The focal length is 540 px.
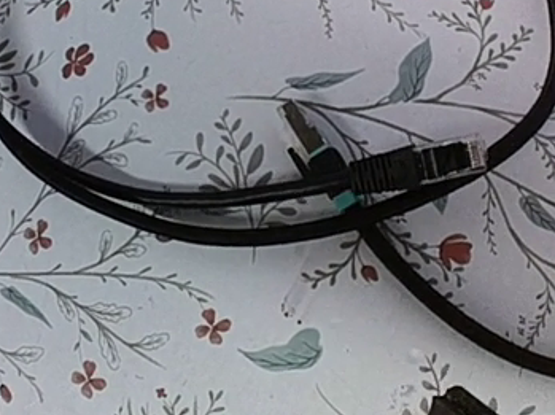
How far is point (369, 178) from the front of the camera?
0.578 ft

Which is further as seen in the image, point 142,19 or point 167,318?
point 142,19

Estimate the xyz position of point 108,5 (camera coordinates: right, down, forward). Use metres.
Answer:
(-0.075, -0.091, 0.224)

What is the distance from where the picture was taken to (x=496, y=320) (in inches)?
6.78

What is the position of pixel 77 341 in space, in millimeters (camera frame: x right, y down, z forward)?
(-77, 53, 197)

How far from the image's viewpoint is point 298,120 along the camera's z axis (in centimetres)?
18.4

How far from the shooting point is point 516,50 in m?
0.187

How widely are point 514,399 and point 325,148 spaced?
10.8cm

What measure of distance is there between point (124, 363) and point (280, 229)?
77 mm

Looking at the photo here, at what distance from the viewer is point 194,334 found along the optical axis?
19.0 cm

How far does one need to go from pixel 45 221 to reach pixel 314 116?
0.117m

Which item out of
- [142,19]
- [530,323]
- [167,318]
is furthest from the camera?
[142,19]

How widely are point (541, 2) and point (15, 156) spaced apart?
224mm

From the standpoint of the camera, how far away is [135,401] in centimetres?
18.9

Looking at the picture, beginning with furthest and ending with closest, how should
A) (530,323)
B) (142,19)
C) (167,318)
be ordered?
(142,19) > (167,318) > (530,323)

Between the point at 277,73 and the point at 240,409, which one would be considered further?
the point at 277,73

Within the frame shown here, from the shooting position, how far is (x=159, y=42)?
215 millimetres

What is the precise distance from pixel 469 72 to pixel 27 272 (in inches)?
7.54

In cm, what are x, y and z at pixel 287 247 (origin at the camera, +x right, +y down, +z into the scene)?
(0.3, 1.4, 19.0)

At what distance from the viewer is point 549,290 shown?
0.170 meters

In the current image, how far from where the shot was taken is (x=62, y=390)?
195 millimetres

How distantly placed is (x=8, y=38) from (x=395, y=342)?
0.220m
